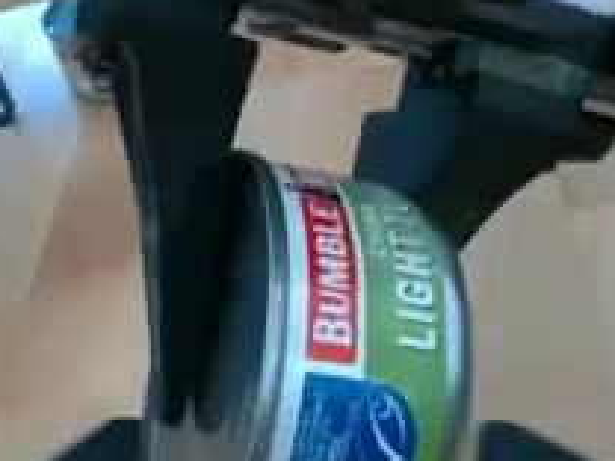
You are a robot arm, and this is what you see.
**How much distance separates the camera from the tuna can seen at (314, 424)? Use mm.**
approx. 134 mm

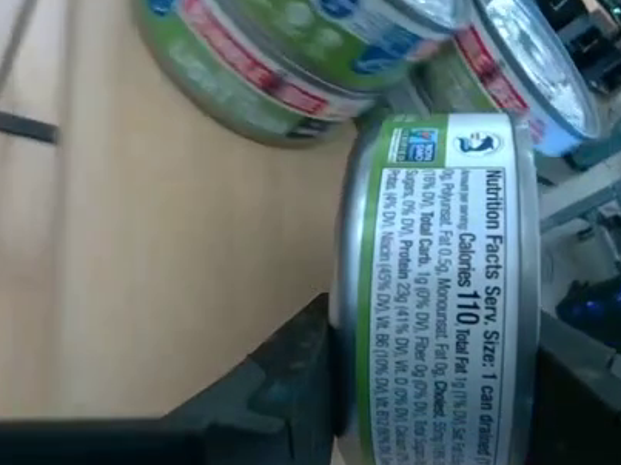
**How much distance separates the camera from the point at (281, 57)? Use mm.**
approx. 133 mm

